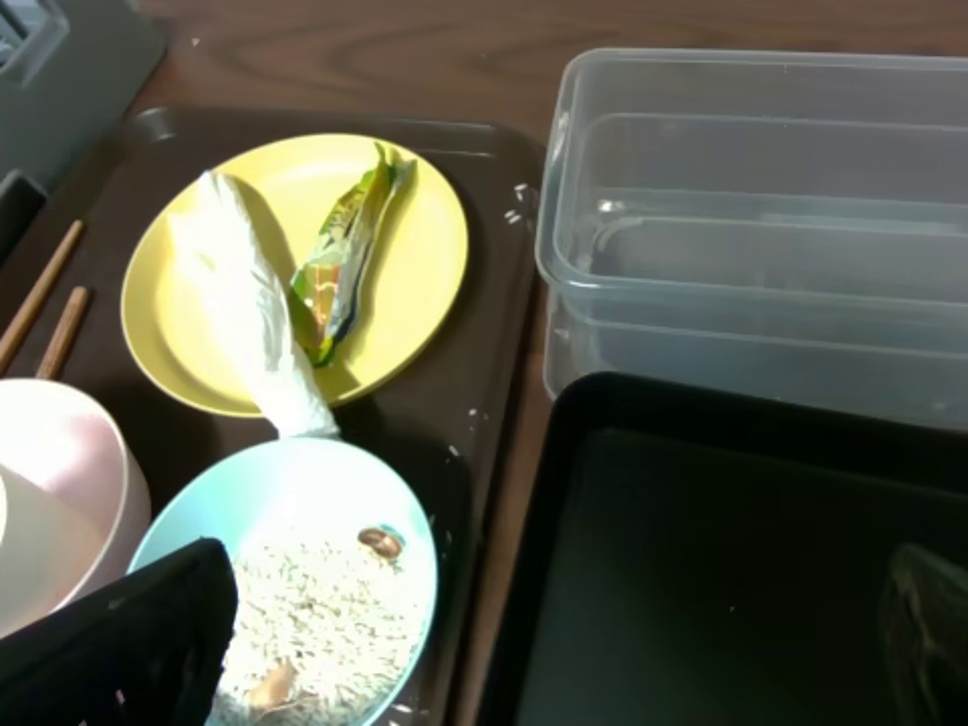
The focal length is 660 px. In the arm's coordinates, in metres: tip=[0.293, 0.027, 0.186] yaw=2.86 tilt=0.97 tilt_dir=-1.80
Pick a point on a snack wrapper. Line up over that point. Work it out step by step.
Snack wrapper: at (345, 255)
Going straight down, the gripper lands at: (584, 694)
Error right in the image ~ -0.120 m
Error up in the image ~ 0.203 m
Image right, in the arm's axes = (cos(yaw), sin(yaw)) = (cos(2.86), sin(2.86)) = (-0.961, 0.278)
Image up, in the arm's axes = (-sin(yaw), cos(yaw)) = (-0.278, -0.961)
Move = error right * image right + error up * image up = -0.120 * (-0.961, 0.278) + 0.203 * (-0.278, -0.961) = (0.059, -0.228) m
New position = tip + move = (0.293, 0.027) + (0.059, -0.228) = (0.352, -0.201) m
Length of the move = sqrt(0.059**2 + (-0.228)**2) = 0.236 m
Lined up before the move (within 0.02 m)? 0.236 >= 0.02, so no
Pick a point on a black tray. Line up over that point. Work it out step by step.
Black tray: at (757, 545)
Going straight down, the gripper lands at: (584, 694)
Error right in the image ~ 0.076 m
Error up in the image ~ 0.057 m
Image right, in the arm's axes = (cos(yaw), sin(yaw)) = (cos(2.86), sin(2.86)) = (-0.961, 0.278)
Image up, in the arm's axes = (-sin(yaw), cos(yaw)) = (-0.278, -0.961)
Move = error right * image right + error up * image up = 0.076 * (-0.961, 0.278) + 0.057 * (-0.278, -0.961) = (-0.089, -0.034) m
New position = tip + move = (0.293, 0.027) + (-0.089, -0.034) = (0.204, -0.007) m
Length of the move = sqrt((-0.089)**2 + (-0.034)**2) = 0.095 m
Lined up before the move (within 0.02 m)? 0.095 >= 0.02, so no
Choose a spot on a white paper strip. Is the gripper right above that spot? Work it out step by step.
White paper strip: at (240, 303)
Going straight down, the gripper lands at: (584, 694)
Error right in the image ~ -0.165 m
Error up in the image ~ 0.169 m
Image right, in the arm's axes = (cos(yaw), sin(yaw)) = (cos(2.86), sin(2.86)) = (-0.961, 0.278)
Image up, in the arm's axes = (-sin(yaw), cos(yaw)) = (-0.278, -0.961)
Move = error right * image right + error up * image up = -0.165 * (-0.961, 0.278) + 0.169 * (-0.278, -0.961) = (0.112, -0.208) m
New position = tip + move = (0.293, 0.027) + (0.112, -0.208) = (0.405, -0.181) m
Length of the move = sqrt(0.112**2 + (-0.208)**2) = 0.236 m
Lined up (within 0.02 m)? 0.236 >= 0.02, so no
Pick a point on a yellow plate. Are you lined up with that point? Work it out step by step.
Yellow plate: at (414, 303)
Going straight down, the gripper lands at: (584, 694)
Error right in the image ~ -0.085 m
Error up in the image ~ 0.182 m
Image right, in the arm's axes = (cos(yaw), sin(yaw)) = (cos(2.86), sin(2.86)) = (-0.961, 0.278)
Image up, in the arm's axes = (-sin(yaw), cos(yaw)) = (-0.278, -0.961)
Move = error right * image right + error up * image up = -0.085 * (-0.961, 0.278) + 0.182 * (-0.278, -0.961) = (0.031, -0.199) m
New position = tip + move = (0.293, 0.027) + (0.031, -0.199) = (0.324, -0.172) m
Length of the move = sqrt(0.031**2 + (-0.199)**2) = 0.201 m
Lined up (within 0.02 m)? 0.201 >= 0.02, so no
